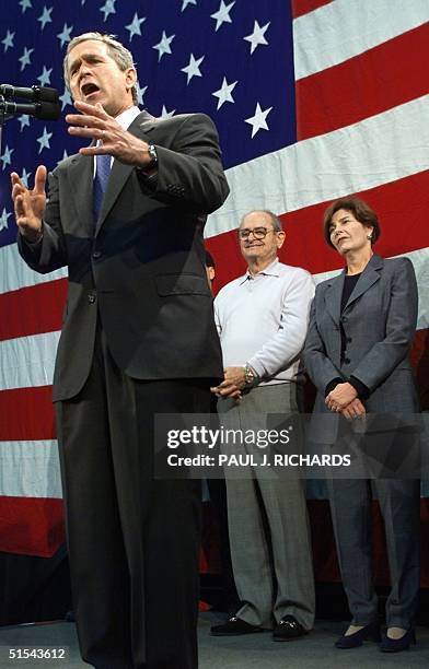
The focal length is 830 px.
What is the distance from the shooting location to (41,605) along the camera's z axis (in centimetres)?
386

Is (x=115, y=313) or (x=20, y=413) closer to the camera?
(x=115, y=313)

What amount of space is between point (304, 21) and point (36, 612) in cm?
289

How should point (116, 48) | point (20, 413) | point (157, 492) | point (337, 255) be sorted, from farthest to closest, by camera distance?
point (20, 413), point (337, 255), point (116, 48), point (157, 492)

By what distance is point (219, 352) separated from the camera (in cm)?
152

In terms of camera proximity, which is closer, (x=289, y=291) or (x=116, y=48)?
(x=116, y=48)

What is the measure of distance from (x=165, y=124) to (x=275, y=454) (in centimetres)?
168

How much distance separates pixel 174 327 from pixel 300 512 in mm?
1600

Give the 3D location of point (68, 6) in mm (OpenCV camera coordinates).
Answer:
(-804, -1810, 4582)

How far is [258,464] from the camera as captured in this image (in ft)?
9.75

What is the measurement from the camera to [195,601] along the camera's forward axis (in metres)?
1.41

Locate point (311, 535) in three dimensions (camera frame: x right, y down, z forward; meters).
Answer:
(0.38, 0.79, 3.29)

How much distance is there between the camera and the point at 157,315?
147cm

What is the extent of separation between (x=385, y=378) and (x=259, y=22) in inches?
72.4

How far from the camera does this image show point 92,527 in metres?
1.44

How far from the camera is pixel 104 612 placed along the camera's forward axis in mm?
1423

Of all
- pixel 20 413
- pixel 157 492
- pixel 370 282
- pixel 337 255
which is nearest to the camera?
pixel 157 492

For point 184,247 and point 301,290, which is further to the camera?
point 301,290

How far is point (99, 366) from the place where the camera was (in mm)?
1471

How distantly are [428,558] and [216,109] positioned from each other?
83.8 inches

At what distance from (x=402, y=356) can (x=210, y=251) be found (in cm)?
135

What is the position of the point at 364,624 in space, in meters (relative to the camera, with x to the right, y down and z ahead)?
(0.46, 0.90, 2.57)

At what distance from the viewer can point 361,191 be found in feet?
10.6
